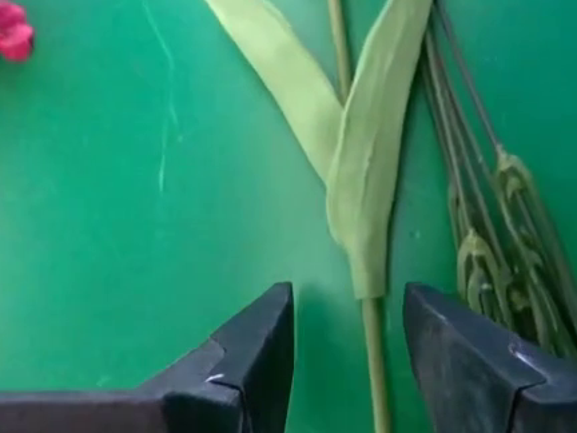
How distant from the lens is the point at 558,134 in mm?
112

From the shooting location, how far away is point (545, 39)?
0.119 m

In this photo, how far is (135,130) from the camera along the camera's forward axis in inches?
5.83

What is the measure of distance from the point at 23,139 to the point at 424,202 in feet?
0.464

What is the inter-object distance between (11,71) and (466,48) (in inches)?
6.47

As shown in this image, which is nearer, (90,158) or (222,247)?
(222,247)

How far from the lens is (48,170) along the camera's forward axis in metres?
0.154

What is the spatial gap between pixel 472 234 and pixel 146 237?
9.5cm

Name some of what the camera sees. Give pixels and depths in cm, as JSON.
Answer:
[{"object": "leafy stem", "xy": [370, 185], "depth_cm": 11.2}]

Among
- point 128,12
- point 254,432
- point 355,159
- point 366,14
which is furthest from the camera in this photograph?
point 128,12

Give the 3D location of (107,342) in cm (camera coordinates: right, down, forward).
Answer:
(-5.4, 3.8, 13.1)

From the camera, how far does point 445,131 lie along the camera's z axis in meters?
0.117

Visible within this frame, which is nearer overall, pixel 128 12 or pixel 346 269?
pixel 346 269

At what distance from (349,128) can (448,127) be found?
29mm

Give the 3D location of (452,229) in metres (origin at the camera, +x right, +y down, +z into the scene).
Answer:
(0.043, 0.003, 0.111)

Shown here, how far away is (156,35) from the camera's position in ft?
0.512

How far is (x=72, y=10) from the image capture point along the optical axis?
0.170 m

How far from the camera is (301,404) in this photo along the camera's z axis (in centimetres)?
11.2
